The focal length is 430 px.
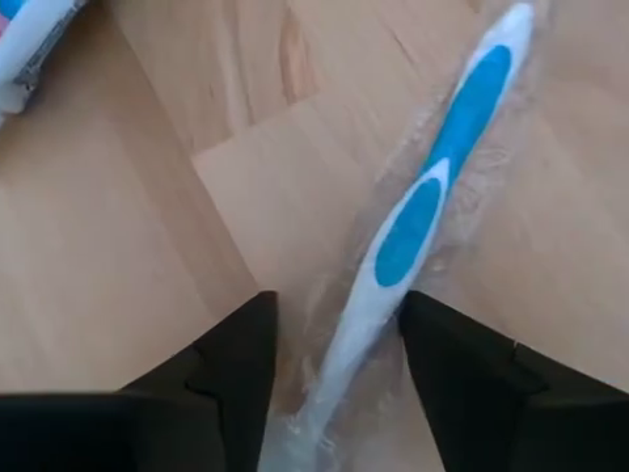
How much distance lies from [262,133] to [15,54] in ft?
0.199

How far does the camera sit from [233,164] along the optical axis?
0.105 metres

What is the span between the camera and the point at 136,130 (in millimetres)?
106

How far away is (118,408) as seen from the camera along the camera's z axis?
0.114ft

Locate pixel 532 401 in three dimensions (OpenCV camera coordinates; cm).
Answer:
(2.9, 2.2, 5.6)

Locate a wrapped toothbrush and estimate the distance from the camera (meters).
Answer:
(412, 228), 0.098 meters

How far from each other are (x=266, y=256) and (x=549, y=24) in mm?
95

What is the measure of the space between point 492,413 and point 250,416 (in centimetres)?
4.1

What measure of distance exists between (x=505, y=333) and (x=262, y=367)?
5.8cm

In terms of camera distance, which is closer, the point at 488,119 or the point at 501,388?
the point at 501,388

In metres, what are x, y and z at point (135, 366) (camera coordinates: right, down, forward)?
(-0.043, 0.031, 0.099)

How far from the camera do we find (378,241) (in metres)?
0.100

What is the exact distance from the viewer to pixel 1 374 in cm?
9.8

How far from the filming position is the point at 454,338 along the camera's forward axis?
0.077m

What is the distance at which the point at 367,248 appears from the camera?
0.339 feet

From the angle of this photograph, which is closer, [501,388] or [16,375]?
[501,388]

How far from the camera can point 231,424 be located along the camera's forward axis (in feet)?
0.214
